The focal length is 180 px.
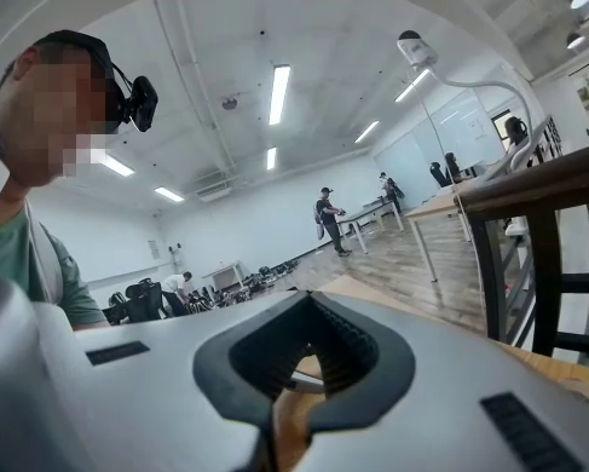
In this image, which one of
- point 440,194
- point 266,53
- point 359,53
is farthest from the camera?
point 359,53

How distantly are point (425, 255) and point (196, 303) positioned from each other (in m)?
4.190

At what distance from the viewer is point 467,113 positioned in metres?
2.541

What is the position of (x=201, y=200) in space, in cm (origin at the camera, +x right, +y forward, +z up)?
(-288.3, 526.6, 102.3)

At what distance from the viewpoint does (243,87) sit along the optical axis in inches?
98.91

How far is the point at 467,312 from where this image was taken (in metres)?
0.979

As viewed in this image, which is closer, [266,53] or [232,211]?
[266,53]

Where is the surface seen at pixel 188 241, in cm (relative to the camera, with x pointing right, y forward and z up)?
(-325.3, 527.2, -24.0)

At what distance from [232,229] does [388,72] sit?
241.51 inches

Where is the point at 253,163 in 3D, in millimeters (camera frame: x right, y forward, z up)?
(-1304, 5278, 2183)

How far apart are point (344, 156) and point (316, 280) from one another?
4.441 metres

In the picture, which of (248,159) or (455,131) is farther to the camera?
(248,159)

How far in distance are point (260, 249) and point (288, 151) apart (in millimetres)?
3211

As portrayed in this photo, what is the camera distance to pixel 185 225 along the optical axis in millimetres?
5234

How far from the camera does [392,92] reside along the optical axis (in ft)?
12.654

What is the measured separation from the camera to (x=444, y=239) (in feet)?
7.317

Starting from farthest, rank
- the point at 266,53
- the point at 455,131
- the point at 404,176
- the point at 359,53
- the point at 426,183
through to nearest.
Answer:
the point at 404,176 > the point at 426,183 > the point at 455,131 > the point at 359,53 > the point at 266,53

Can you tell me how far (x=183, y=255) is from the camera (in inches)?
207.53

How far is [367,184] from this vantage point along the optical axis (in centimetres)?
583.2

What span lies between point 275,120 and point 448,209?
275.6cm

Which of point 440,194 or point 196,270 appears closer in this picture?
point 440,194

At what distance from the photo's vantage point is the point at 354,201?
19.176 feet

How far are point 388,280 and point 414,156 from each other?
14.791 feet
